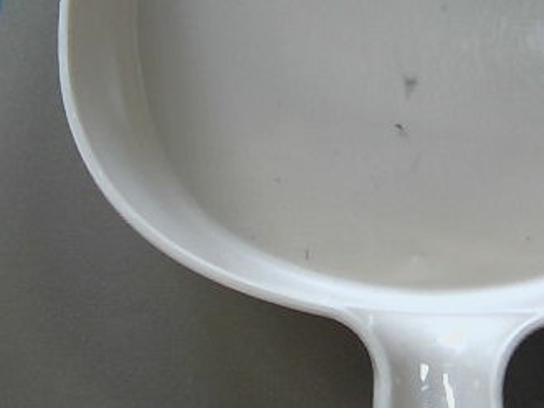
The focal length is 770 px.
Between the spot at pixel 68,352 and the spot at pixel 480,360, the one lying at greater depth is the spot at pixel 68,352.
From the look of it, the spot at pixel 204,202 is 25.9 cm from the camera.
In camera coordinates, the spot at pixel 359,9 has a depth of 27.0 cm.
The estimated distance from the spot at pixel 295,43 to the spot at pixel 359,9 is 2.7 cm.
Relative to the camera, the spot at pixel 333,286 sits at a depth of 24.6 cm.
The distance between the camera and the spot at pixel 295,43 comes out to 26.8 cm.
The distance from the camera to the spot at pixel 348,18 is 26.9 cm.
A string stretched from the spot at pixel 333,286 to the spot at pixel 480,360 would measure 6.5 cm.
